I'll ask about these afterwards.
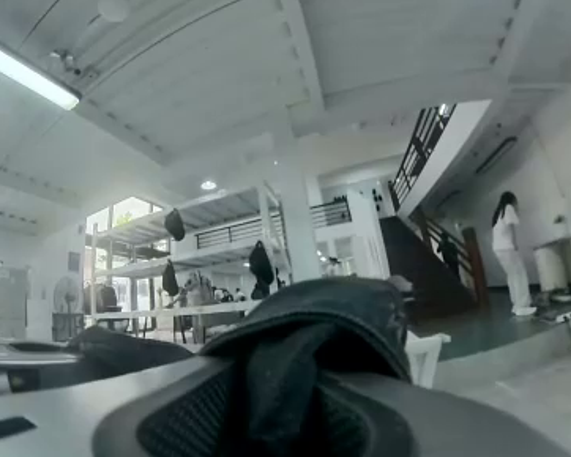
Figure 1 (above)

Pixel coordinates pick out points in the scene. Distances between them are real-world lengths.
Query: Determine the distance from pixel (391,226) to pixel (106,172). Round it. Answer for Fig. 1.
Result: 6.7 m
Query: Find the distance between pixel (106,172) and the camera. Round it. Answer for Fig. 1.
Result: 2.7 m
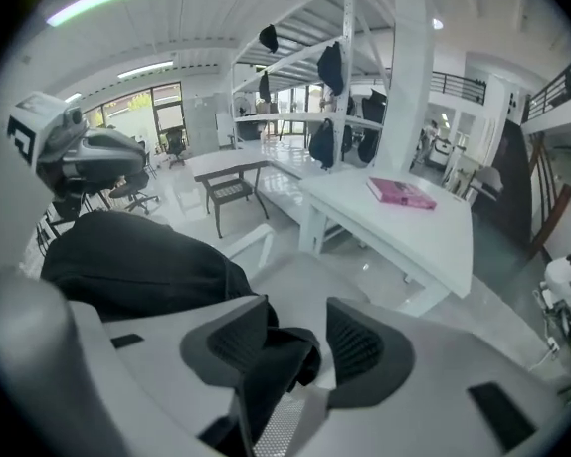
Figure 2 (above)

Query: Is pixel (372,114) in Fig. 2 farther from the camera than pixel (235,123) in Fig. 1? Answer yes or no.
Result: no
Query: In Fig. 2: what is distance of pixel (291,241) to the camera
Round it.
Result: 1.4 m
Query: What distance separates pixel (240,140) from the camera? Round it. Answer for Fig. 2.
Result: 2.2 m
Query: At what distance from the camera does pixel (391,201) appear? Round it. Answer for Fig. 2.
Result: 0.4 m
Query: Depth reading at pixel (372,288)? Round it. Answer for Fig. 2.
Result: 1.0 m
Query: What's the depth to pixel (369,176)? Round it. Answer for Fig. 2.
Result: 0.6 m
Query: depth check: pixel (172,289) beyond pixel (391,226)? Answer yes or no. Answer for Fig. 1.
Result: no
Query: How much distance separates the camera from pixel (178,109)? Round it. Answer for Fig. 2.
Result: 3.4 m
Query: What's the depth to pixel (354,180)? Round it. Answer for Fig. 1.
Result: 8.1 m
